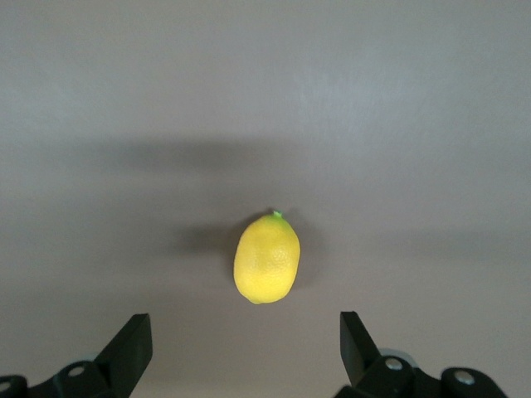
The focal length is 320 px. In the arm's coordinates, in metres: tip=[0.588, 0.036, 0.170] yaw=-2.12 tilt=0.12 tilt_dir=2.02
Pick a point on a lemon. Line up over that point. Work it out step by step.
Lemon: at (268, 252)
Going straight down, the gripper lands at: (262, 238)
Error right in the picture: about 0.005 m
Error up in the picture: about -0.011 m
Picture right, in the arm's axes = (cos(yaw), sin(yaw)) = (cos(-2.12), sin(-2.12)) = (-0.522, -0.853)
Picture up, in the arm's axes = (-sin(yaw), cos(yaw)) = (0.853, -0.522)
Move = error right * picture right + error up * picture up = 0.005 * (-0.522, -0.853) + (-0.011) * (0.853, -0.522) = (-0.012, 0.001) m
Goal = tip + move = (0.588, 0.036) + (-0.012, 0.001) = (0.576, 0.037) m
Distance to move = sqrt((-0.012)^2 + 0.001^2) = 0.012 m
Already lined up (within 0.02 m)? 0.012 < 0.02, so yes
